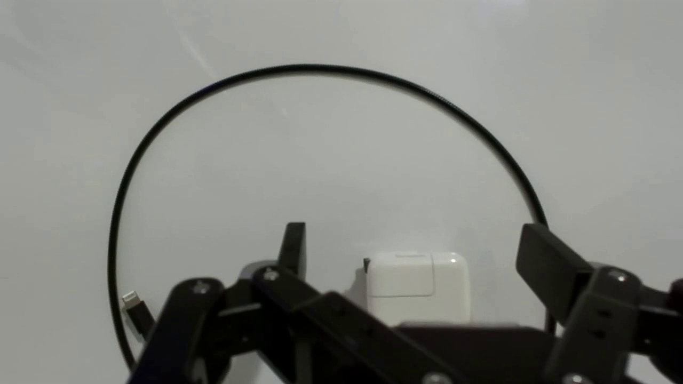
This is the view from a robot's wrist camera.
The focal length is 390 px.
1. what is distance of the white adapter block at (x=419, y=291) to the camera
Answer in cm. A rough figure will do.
I'd say 16 cm.
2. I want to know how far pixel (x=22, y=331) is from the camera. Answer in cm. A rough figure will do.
Somewhere near 20 cm.
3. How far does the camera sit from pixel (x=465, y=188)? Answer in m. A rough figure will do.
Maybe 0.20 m.
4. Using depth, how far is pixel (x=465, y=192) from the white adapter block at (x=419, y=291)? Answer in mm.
About 64 mm, straight-line.
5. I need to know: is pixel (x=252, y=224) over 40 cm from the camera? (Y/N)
N
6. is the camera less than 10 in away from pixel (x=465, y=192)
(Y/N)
Y
